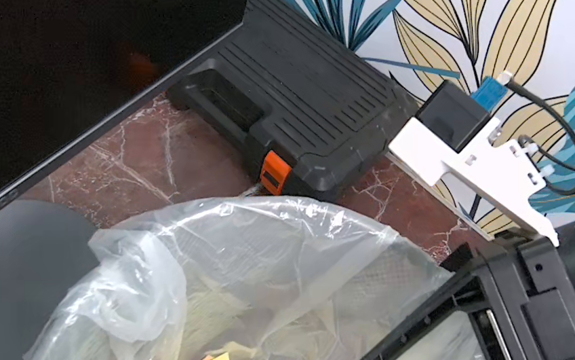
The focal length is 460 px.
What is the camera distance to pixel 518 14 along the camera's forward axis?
1.905ft

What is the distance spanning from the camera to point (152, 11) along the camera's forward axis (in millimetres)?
351

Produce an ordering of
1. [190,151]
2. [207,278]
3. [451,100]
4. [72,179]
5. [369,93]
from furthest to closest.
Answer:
[369,93]
[190,151]
[72,179]
[207,278]
[451,100]

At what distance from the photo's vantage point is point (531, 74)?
23.66 inches

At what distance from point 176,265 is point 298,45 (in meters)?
0.538

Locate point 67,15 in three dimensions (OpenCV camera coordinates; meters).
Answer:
(-0.134, -0.093, 0.276)

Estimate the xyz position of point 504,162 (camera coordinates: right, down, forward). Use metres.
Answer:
(0.112, -0.009, 0.238)

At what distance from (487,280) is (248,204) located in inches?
5.29

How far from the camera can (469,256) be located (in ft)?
0.934

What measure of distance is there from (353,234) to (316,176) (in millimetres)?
278

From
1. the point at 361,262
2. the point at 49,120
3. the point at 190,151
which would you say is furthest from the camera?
the point at 190,151

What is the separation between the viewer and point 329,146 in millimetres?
591

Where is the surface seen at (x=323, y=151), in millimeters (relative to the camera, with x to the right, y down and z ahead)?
(45, -34, 580)

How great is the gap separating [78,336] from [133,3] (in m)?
0.226

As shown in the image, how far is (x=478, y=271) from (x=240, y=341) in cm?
22.1

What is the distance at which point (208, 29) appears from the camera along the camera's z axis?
1.478 ft

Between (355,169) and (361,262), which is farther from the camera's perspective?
(355,169)

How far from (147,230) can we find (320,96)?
46.6 centimetres

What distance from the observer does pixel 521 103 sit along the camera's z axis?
0.627 meters

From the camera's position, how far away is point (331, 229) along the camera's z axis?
0.280 meters

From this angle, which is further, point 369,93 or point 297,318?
point 369,93

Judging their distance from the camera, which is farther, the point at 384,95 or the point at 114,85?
the point at 384,95

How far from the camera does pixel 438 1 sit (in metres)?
0.640
